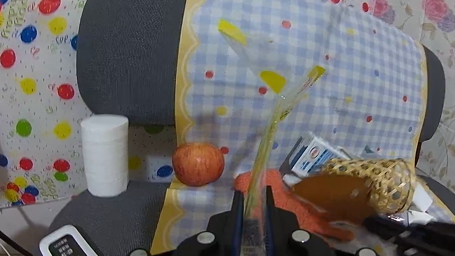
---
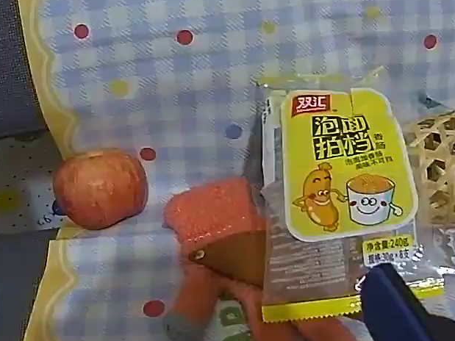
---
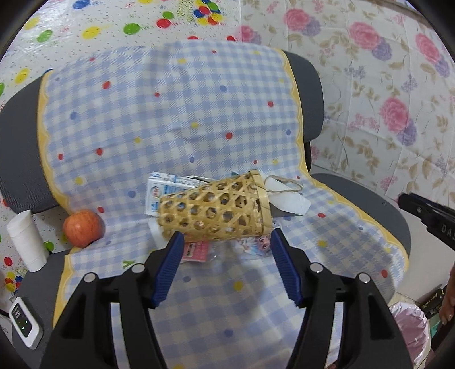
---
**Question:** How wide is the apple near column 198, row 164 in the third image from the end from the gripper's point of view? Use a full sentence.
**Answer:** From the image, the width of the apple near column 198, row 164 in the third image from the end is estimated at 8.1 cm.

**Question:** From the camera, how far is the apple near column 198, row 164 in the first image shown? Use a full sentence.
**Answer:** From the lens, the apple near column 198, row 164 in the first image shown is about 30.5 cm away.

